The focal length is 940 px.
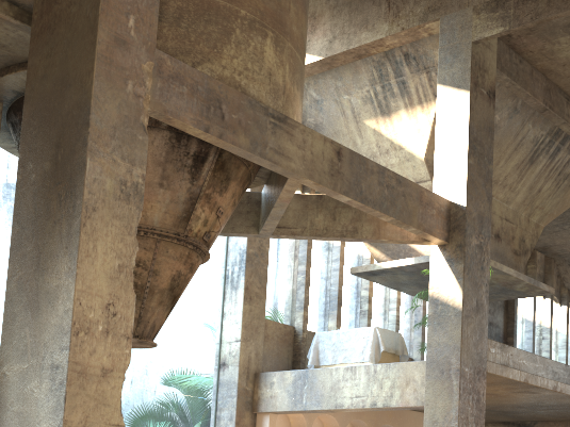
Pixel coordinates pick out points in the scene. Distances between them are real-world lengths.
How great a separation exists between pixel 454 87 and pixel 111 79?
7.30 metres

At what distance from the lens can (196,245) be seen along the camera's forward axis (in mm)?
11934

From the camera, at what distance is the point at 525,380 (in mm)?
14535

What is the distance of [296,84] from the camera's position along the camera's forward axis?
12381mm

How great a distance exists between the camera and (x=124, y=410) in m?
56.3

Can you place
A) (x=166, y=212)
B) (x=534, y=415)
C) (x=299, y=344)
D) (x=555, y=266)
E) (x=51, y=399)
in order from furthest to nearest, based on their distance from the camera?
(x=555, y=266) → (x=534, y=415) → (x=299, y=344) → (x=166, y=212) → (x=51, y=399)

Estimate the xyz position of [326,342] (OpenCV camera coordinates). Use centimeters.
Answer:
(72, 225, 1644)

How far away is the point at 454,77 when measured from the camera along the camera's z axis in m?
14.7

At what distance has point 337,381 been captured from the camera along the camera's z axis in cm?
1519

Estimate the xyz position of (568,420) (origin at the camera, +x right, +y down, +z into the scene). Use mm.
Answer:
(6074, 4353, 19341)

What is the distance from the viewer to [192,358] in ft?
199

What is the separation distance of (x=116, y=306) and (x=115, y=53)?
7.31 ft

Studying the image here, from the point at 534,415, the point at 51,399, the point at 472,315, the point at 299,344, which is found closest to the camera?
the point at 51,399

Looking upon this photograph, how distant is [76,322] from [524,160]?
12.2 meters

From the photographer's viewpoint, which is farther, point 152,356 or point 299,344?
point 152,356

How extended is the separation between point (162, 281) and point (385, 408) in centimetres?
463

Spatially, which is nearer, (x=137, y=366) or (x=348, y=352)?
(x=348, y=352)

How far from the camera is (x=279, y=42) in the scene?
39.3 ft

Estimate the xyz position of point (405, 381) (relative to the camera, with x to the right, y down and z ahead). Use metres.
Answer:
(1.85, 2.57, 14.25)

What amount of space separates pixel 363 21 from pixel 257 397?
661 cm

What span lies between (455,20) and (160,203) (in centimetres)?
611

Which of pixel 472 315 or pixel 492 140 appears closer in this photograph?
pixel 472 315

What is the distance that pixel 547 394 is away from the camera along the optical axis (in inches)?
616
